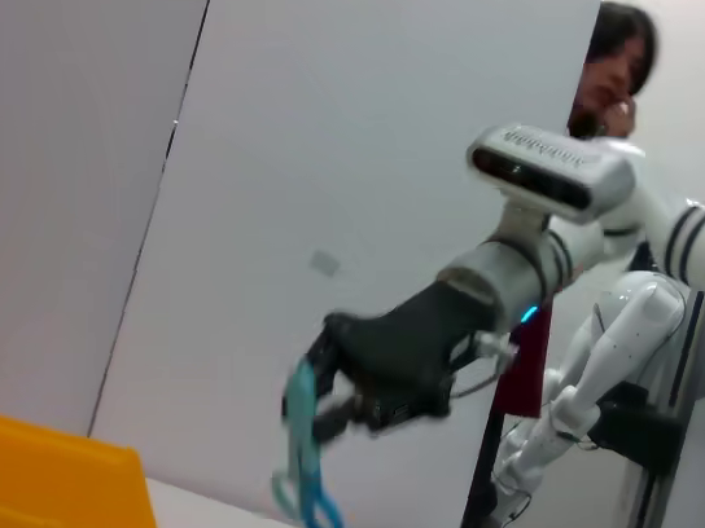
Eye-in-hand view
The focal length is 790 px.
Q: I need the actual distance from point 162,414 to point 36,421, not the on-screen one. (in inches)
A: 5.2 inches.
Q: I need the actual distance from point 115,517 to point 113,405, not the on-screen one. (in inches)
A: 14.0 inches.
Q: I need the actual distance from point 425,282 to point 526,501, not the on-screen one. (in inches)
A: 51.8 inches.
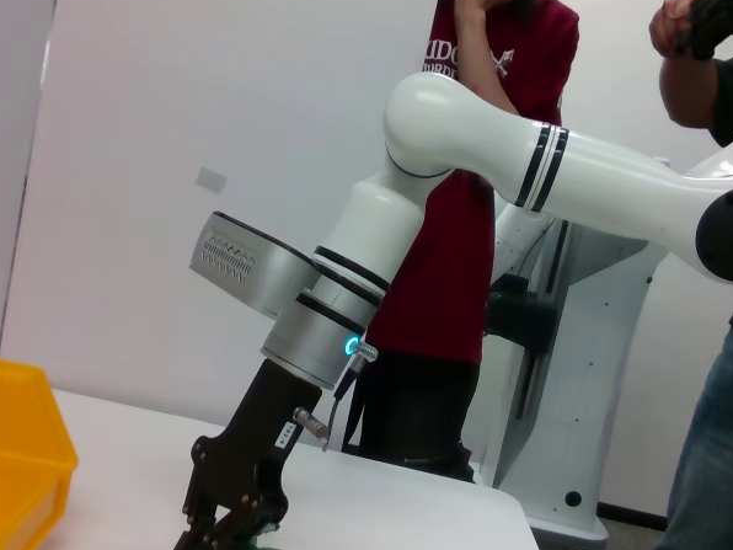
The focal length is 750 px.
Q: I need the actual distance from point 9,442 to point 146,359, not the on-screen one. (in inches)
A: 12.9 inches.
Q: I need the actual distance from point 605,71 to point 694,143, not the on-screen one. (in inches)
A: 16.4 inches.
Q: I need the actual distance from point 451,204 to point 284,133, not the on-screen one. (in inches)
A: 12.3 inches.
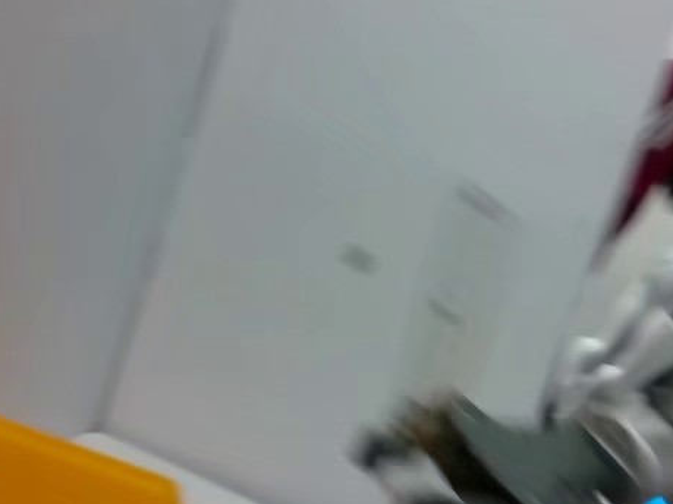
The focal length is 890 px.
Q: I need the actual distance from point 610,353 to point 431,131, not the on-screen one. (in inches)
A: 53.7 inches.
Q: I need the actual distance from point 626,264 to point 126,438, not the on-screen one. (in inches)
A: 75.4 inches.
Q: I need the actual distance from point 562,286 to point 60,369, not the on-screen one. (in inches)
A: 18.3 inches.
